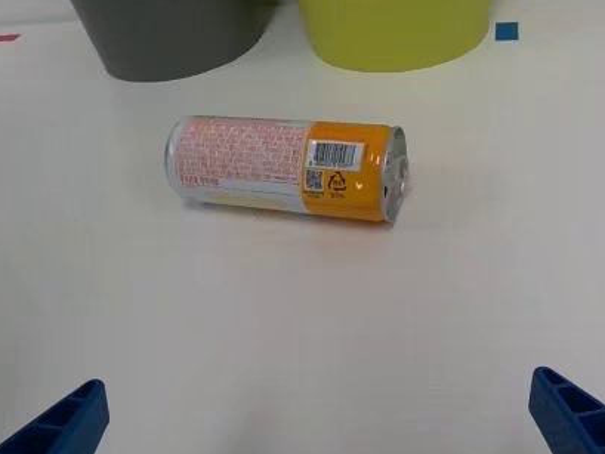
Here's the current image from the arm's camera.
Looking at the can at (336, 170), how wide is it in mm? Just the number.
48
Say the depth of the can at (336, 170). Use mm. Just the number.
303
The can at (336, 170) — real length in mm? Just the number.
139
